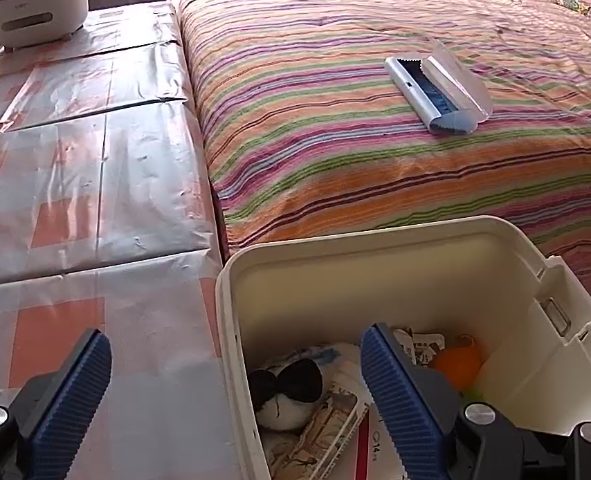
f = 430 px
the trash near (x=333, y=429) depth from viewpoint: 239 mm
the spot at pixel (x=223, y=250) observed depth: 326 mm
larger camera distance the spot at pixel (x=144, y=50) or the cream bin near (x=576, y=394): the spot at pixel (x=144, y=50)
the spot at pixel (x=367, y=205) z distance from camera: 330 mm
